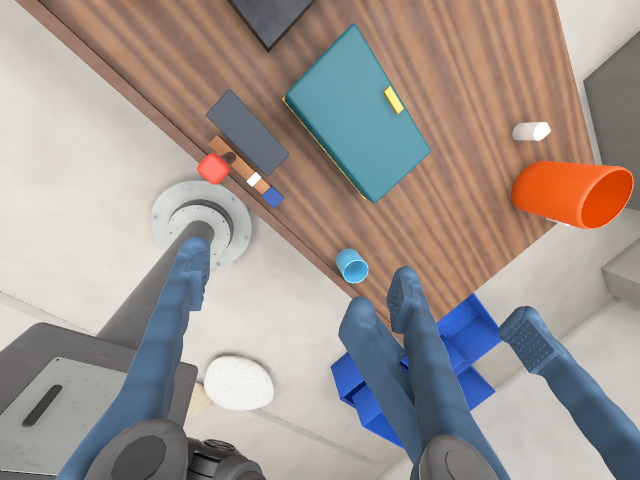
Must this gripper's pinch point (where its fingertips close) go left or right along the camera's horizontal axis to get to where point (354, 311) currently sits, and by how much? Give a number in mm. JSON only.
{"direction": "right", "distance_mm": 31}

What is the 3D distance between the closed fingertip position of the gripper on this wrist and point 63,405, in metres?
0.502

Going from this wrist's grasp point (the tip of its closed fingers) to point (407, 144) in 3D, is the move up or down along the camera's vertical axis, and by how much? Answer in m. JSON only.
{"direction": "up", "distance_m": 0.261}

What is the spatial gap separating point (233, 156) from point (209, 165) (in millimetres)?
169

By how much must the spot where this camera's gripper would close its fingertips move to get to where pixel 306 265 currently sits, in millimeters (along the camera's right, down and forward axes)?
(-83, 156, 1554)

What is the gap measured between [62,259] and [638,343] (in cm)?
471.0

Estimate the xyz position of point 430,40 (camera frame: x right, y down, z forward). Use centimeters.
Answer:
(29.3, -52.9, 65.7)

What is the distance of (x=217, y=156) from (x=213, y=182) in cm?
3.3

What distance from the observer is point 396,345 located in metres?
0.130

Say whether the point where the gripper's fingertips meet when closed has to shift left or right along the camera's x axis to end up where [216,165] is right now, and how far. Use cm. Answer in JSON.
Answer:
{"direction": "left", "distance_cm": 11.9}

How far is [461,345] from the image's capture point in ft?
7.313

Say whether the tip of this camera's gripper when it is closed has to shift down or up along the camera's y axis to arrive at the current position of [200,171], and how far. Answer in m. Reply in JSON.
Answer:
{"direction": "up", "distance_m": 0.108}

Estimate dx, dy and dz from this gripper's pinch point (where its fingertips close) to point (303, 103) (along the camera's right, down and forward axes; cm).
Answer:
(-2.4, -31.7, 36.0)

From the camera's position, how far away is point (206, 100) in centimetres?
60.2

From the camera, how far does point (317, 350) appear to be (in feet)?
6.753

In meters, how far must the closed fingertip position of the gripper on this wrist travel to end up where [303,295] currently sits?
1.693

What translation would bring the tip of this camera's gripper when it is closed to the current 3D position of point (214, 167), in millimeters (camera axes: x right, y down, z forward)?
(-121, -113, 137)

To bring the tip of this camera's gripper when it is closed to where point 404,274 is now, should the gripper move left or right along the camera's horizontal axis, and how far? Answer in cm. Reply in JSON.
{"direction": "right", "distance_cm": 6.8}

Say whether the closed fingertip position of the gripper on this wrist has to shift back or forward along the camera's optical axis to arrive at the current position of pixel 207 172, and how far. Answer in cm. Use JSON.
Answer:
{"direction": "forward", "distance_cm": 13.7}

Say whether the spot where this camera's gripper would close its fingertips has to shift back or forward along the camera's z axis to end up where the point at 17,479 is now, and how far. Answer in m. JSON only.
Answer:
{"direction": "forward", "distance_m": 0.133}
